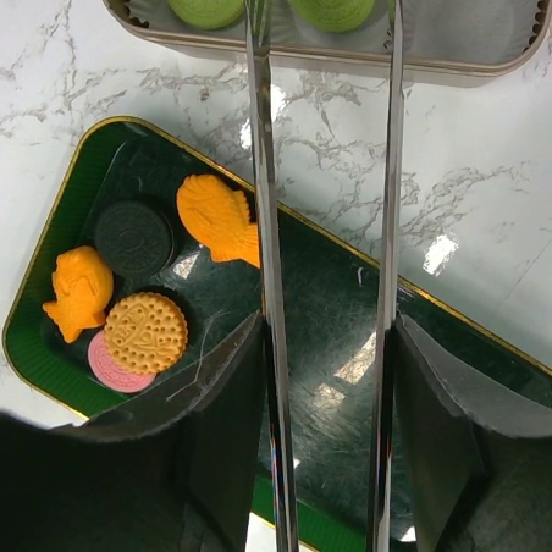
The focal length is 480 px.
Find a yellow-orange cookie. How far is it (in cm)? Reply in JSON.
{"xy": [145, 329], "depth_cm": 27.7}
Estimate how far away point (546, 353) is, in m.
0.275
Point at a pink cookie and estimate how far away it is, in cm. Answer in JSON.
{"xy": [119, 380], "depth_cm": 29.8}
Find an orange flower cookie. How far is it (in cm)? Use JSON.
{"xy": [213, 210], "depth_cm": 25.1}
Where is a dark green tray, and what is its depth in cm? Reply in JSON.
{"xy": [126, 158], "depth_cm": 26.8}
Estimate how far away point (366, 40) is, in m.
0.237
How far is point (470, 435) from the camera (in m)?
0.064
